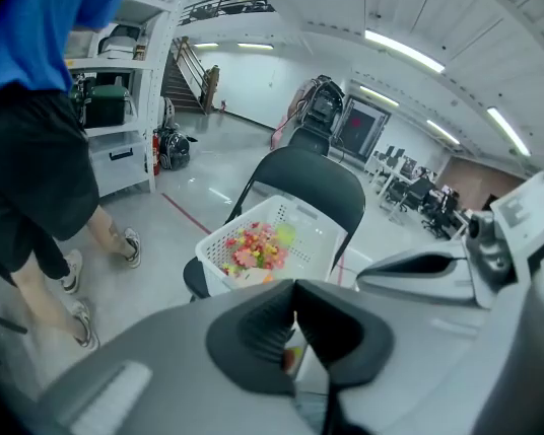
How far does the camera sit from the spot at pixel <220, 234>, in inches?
12.9
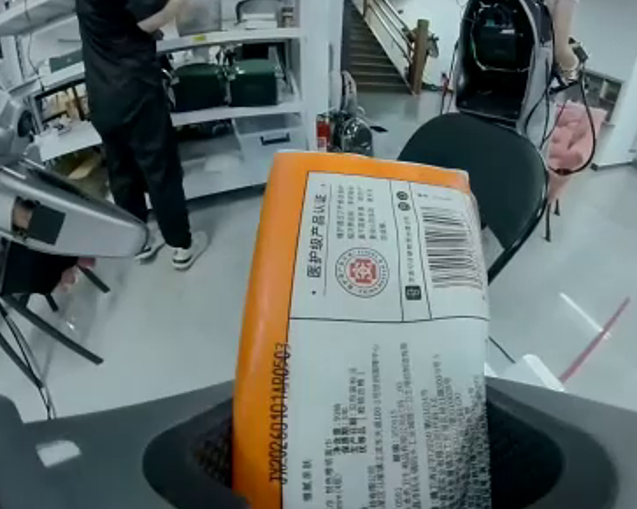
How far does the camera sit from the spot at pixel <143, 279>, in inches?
50.9
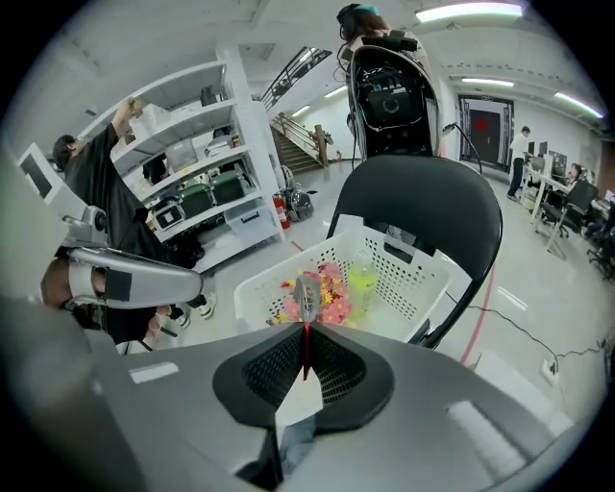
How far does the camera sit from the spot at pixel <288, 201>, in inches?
69.9
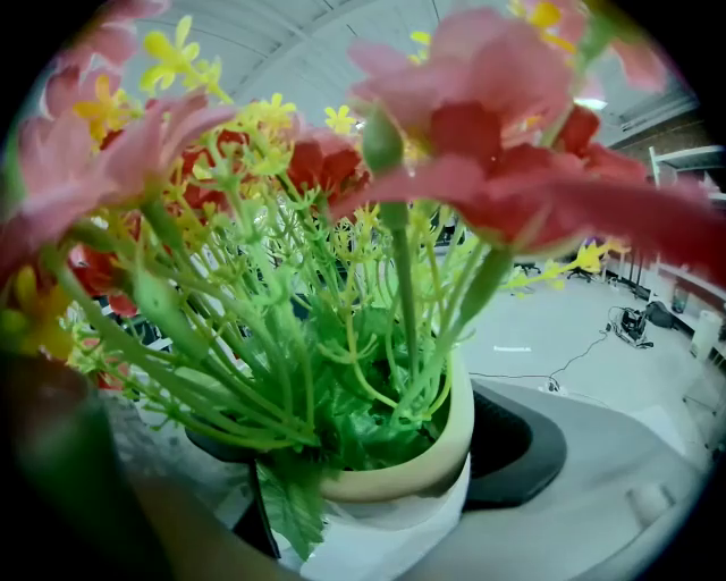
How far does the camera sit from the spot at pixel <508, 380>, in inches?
32.6
